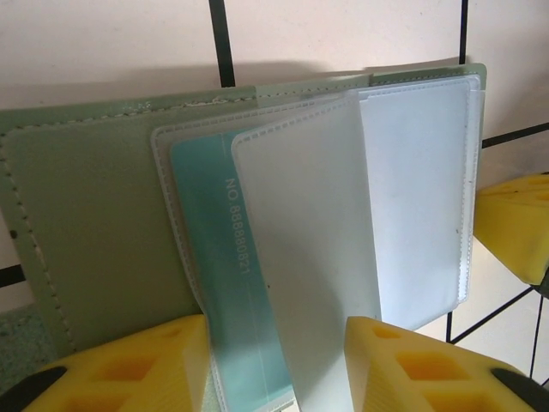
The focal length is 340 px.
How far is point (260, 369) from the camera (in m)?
0.097
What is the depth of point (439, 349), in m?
0.071
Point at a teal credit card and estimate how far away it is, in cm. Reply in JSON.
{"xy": [254, 377], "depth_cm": 9.7}
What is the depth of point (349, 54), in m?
0.103
